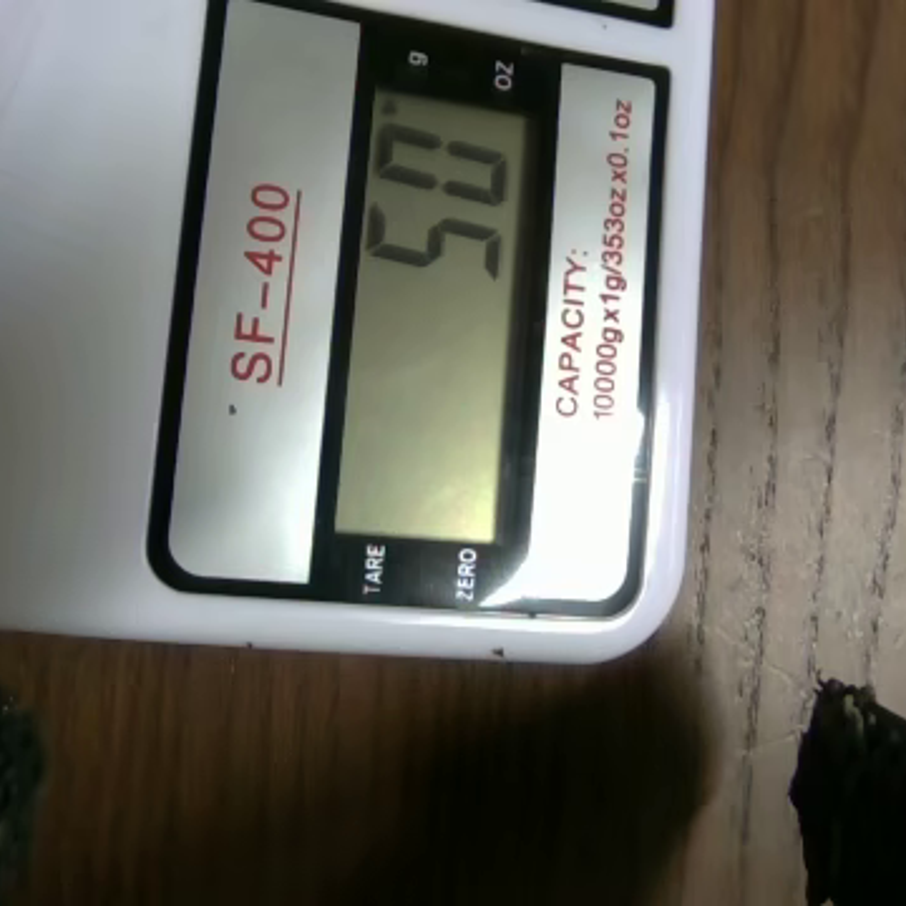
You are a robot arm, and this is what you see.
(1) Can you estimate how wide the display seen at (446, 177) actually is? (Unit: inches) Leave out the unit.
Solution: 0.7
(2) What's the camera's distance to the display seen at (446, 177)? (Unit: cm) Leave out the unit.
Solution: 9.7
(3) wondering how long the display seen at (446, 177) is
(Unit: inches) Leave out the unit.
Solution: 2.0
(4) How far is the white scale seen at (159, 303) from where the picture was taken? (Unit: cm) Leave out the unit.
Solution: 9.0
